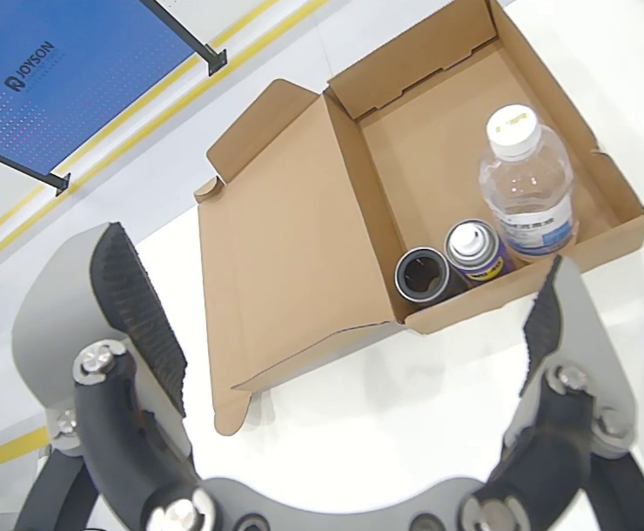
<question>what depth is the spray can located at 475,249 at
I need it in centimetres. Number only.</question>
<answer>31.4</answer>
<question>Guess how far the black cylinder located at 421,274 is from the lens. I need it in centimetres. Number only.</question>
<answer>37.3</answer>
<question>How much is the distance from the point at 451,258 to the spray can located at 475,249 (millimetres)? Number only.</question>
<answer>22</answer>
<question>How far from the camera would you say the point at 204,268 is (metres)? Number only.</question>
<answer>0.600</answer>
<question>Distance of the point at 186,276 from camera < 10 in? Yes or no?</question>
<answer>No.</answer>
